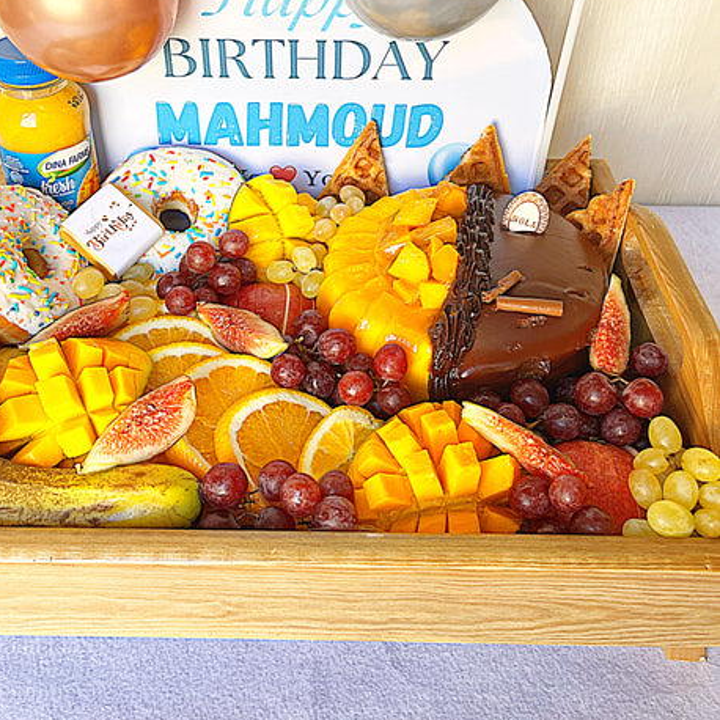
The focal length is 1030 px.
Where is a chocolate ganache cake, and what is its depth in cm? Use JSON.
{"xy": [514, 334], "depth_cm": 65.2}
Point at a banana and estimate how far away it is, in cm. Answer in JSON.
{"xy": [71, 497], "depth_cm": 58.8}
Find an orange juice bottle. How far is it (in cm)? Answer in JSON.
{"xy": [41, 129], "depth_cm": 75.6}
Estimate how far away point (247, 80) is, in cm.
80.1
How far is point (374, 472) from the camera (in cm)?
60.0
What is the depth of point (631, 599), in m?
0.554
